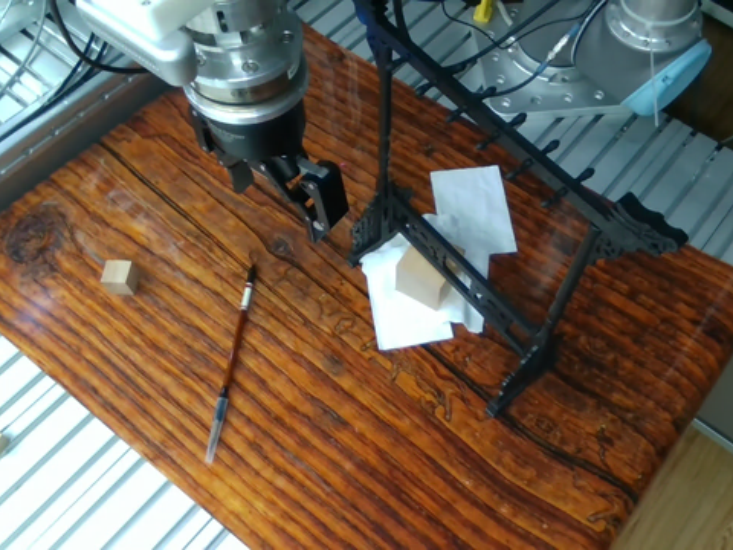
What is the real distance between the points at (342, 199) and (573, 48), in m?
0.497
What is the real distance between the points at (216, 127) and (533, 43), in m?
0.597
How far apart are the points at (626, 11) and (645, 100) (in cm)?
11.4
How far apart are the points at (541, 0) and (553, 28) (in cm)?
3.9
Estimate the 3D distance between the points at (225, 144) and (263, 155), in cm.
2.9
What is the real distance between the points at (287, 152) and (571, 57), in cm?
53.9
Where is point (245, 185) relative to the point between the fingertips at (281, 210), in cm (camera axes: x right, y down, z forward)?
-3.6, -2.4, 0.9
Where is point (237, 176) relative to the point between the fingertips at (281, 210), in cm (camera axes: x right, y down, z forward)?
-3.9, -3.0, -0.9
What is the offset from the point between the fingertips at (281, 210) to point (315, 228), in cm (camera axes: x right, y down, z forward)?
3.6, 1.9, -3.6
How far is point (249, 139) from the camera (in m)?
0.513
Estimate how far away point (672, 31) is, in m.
0.811
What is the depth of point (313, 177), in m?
0.537
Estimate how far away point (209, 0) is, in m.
0.411
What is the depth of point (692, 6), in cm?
78.5
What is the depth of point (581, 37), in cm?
90.6
